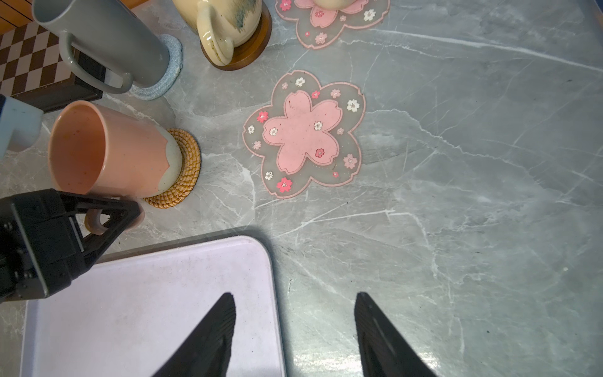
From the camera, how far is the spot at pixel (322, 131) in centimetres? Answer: 25.3 centimeters
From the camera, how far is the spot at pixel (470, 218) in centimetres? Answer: 20.2 centimeters
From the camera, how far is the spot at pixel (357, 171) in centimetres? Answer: 23.4 centimeters
